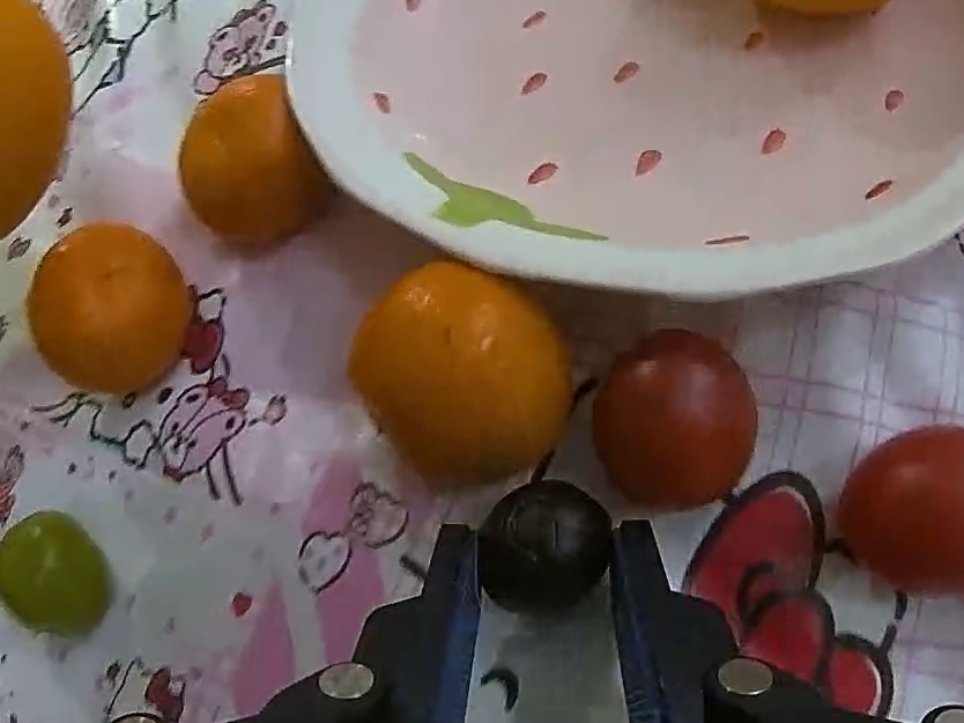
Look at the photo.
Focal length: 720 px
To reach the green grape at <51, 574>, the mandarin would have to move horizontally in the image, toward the left.
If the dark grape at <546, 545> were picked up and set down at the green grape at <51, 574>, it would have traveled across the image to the left.
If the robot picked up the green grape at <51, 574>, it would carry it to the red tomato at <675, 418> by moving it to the right in the frame.
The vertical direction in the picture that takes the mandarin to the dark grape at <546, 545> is down.
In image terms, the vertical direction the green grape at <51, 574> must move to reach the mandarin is up.
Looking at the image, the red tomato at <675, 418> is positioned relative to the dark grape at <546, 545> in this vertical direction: up.
